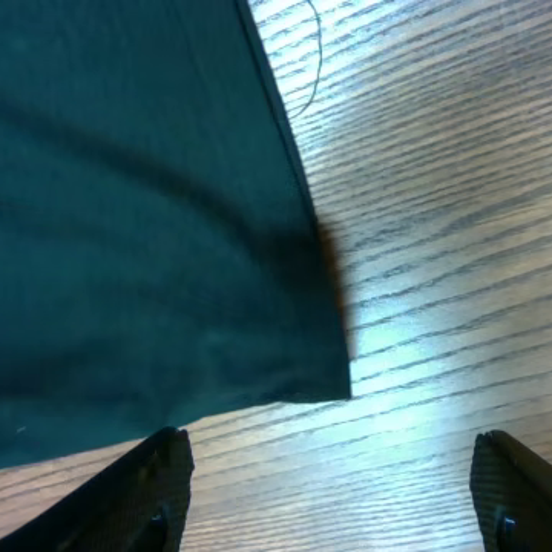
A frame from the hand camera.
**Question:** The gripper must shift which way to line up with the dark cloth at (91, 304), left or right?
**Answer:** With respect to the fingers, the dark cloth is located on the left.

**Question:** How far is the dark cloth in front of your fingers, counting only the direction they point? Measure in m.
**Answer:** The gripper's remaining advance to be level with the dark cloth is 0.093 metres.

